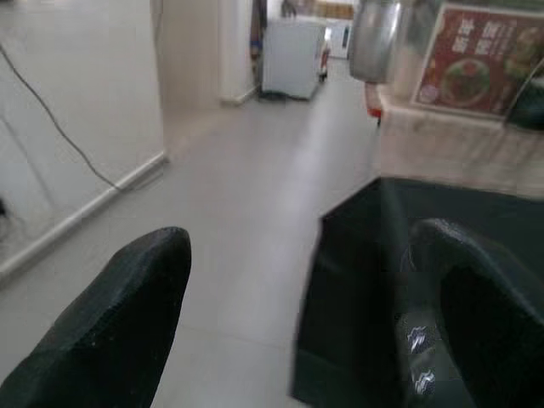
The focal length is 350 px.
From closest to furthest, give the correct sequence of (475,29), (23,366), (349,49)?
(23,366) → (475,29) → (349,49)

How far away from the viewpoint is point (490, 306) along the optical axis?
0.07 meters

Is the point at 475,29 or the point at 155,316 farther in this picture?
the point at 475,29

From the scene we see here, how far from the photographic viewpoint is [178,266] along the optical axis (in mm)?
88

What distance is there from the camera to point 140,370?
0.232 feet

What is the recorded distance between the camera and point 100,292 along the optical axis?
6.7 centimetres

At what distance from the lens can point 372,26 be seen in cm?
90.2

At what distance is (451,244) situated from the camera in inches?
3.20

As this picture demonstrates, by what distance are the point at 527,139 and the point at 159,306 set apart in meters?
0.73

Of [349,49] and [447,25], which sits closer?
[447,25]

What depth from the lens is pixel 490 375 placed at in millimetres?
69

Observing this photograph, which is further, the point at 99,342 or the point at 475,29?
the point at 475,29

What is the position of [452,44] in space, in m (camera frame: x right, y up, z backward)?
(0.315, 0.273, -0.604)

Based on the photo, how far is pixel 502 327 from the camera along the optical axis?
6.6cm

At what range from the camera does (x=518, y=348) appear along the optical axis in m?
0.06

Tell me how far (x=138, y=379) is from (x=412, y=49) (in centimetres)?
71.6

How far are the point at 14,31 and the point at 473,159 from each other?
1.19 m

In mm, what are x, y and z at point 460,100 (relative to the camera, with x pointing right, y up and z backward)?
(347, 185, -639)

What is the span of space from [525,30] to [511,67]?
5.7 centimetres

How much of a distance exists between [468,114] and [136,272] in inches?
27.54

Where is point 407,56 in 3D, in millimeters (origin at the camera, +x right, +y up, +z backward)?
(259, 277, -663)

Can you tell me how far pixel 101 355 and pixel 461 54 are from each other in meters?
0.71

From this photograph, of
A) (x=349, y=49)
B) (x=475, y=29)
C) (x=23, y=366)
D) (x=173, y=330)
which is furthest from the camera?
(x=349, y=49)
